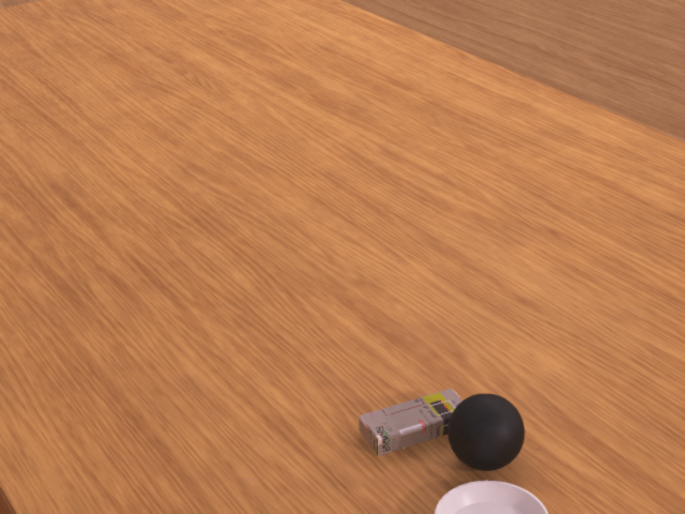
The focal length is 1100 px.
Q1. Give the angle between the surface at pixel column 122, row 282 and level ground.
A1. About 0°.

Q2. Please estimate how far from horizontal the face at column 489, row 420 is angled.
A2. About 34°.

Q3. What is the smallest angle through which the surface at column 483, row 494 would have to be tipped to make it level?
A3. About 55°.

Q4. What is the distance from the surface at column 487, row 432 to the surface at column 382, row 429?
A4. About 7 cm.

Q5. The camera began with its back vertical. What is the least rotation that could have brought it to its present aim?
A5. About 30°.

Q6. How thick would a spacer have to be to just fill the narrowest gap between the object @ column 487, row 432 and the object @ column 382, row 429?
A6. About 1 cm.

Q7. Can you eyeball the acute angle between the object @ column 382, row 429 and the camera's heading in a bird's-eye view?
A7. About 67°.

